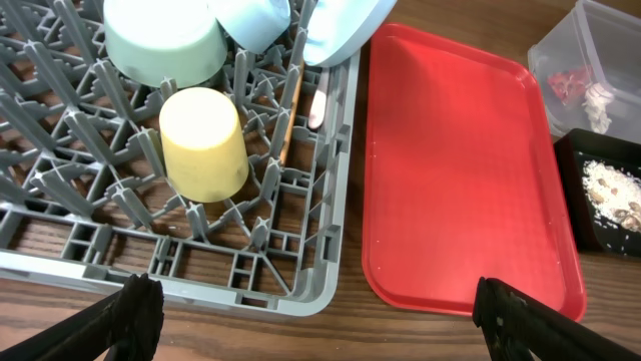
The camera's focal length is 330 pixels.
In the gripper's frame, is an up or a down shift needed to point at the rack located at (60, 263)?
Down.
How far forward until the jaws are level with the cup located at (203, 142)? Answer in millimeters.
About 153 mm.
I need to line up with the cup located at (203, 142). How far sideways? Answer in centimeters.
Left by 8 cm.
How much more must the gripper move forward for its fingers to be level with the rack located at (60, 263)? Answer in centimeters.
About 8 cm.
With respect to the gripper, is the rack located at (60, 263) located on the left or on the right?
Left.
